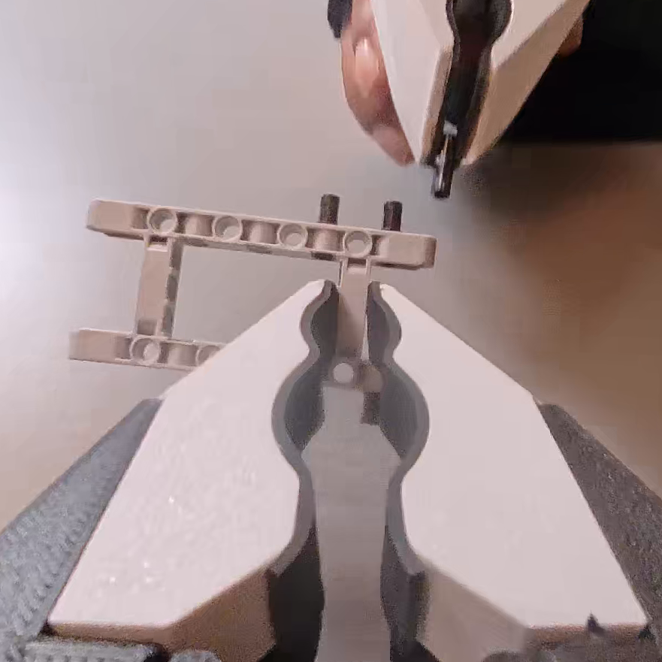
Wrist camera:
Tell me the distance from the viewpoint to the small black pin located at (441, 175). I'd say 15.1 centimetres.
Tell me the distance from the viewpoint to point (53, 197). I'd say 24.4 centimetres.
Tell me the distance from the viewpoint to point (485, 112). I'd say 14.8 centimetres.
